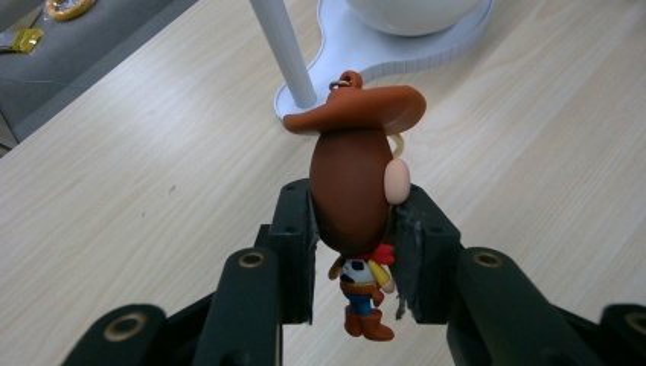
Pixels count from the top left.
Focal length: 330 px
farther from camera (the point at x=485, y=113 vs the point at x=58, y=48)	point at x=58, y=48
the point at x=558, y=22 observed depth (cm)	28.1
the point at x=372, y=43 depth value (cm)	29.6
the point at x=122, y=150 camera distance (cm)	33.4
